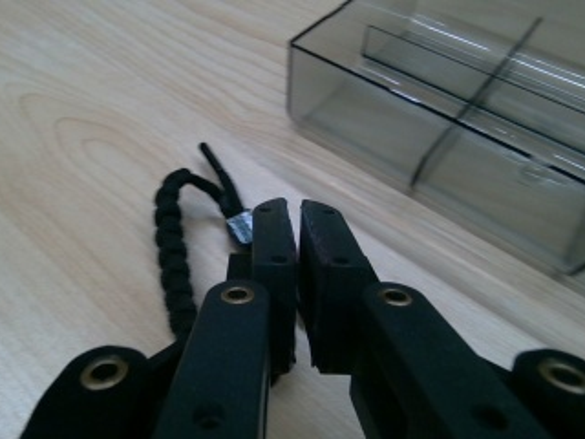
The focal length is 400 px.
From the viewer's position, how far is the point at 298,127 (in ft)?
0.610

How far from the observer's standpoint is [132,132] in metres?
0.179

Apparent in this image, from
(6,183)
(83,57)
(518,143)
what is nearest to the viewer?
(6,183)

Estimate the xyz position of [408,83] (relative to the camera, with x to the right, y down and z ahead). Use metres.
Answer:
(0.059, -0.069, 0.207)

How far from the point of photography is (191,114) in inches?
7.37

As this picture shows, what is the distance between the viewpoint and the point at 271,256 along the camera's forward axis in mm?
78

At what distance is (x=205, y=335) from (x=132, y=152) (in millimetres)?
134

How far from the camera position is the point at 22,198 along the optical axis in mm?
154

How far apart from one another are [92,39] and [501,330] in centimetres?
24.5

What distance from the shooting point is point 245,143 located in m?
0.178

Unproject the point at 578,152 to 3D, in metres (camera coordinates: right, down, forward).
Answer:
(0.125, -0.029, 0.184)

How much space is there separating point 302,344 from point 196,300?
0.130 ft

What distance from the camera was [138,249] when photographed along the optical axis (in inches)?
5.70

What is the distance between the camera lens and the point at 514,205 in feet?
0.468

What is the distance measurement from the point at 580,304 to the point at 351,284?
11.2 cm

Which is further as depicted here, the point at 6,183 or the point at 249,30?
the point at 249,30

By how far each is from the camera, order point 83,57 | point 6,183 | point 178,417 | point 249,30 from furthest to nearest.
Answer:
point 249,30, point 83,57, point 6,183, point 178,417

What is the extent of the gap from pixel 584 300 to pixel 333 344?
0.369 ft

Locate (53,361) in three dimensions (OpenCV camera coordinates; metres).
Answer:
(-0.076, 0.045, 0.120)

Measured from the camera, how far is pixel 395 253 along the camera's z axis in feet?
0.494

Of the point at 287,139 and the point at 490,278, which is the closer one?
the point at 490,278

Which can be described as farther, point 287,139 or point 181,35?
point 181,35
